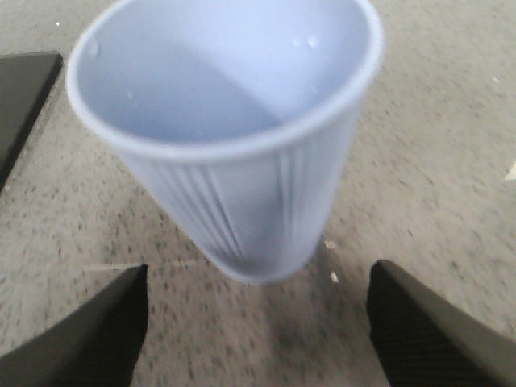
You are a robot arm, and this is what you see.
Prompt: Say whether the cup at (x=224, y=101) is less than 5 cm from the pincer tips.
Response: nope

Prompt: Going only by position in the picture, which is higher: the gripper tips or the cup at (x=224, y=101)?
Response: the cup at (x=224, y=101)

